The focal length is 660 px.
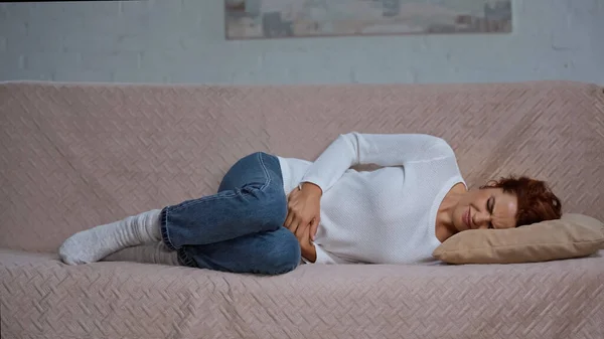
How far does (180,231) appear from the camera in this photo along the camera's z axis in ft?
4.84

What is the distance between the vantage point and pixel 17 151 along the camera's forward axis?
1883 mm

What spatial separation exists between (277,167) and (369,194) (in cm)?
26

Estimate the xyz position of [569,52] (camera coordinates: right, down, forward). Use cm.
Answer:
(99, -43, 243)

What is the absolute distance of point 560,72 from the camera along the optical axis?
243 cm

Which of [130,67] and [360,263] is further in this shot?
[130,67]

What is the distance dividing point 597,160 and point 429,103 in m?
0.50

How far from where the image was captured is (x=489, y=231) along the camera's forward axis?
5.01ft

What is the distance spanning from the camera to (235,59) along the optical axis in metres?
2.47

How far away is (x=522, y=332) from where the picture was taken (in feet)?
4.44

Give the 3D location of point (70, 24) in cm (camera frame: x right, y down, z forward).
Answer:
(-89, -56, 253)

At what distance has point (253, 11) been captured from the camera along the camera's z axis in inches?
96.4

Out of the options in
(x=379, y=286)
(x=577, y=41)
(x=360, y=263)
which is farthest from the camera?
(x=577, y=41)

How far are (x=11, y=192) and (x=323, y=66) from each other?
3.86 ft

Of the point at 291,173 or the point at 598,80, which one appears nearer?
the point at 291,173

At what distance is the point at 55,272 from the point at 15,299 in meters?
0.10

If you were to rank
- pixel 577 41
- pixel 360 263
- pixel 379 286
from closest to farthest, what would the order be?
pixel 379 286 < pixel 360 263 < pixel 577 41

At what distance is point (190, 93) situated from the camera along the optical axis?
1960 mm

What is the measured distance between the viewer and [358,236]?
167cm

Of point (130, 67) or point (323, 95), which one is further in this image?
point (130, 67)

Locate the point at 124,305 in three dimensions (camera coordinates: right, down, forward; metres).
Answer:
(-0.37, 0.29, 1.38)

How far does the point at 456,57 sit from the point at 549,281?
1.24 metres

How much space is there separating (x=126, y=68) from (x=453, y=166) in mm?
1364
